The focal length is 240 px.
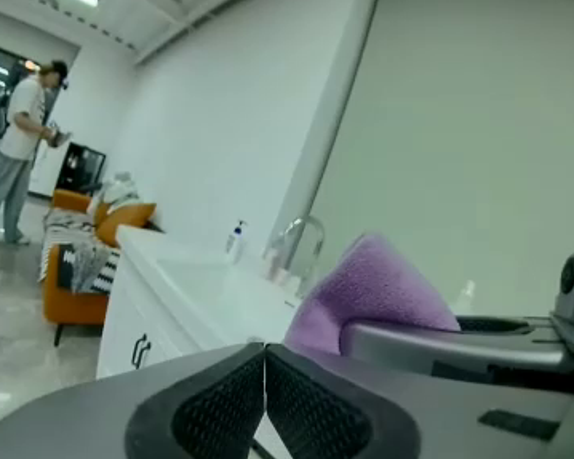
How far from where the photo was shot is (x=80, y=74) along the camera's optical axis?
2.503 m

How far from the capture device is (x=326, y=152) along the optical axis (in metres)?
1.080

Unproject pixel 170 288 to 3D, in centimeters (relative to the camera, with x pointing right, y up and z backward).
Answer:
(-23.4, -12.1, -44.9)

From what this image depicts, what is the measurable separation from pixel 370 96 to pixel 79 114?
402.4 cm

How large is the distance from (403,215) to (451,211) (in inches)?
6.66

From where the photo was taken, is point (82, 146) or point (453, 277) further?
point (82, 146)

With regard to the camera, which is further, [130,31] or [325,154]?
[130,31]

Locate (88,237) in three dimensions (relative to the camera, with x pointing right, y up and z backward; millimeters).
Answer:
(-1405, -62, -1403)

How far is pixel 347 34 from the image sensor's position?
97.5 cm

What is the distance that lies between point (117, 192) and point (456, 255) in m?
2.187

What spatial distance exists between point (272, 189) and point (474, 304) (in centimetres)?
85.6

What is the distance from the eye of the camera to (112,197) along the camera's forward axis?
1660mm

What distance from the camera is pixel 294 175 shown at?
38.54 inches

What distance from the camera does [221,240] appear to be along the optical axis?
113.3 centimetres

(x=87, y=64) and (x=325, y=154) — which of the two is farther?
(x=87, y=64)

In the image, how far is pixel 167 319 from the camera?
0.502m

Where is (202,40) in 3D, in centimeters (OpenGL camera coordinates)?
(-77.4, 181.0, -186.6)

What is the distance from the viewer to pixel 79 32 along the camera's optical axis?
224.1 centimetres

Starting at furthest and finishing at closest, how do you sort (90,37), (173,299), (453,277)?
1. (90,37)
2. (453,277)
3. (173,299)

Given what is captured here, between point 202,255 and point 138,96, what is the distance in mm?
3178

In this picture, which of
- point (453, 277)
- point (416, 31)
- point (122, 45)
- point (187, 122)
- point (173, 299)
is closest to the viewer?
point (173, 299)

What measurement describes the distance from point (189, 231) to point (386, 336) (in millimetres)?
1341

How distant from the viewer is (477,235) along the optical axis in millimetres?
704
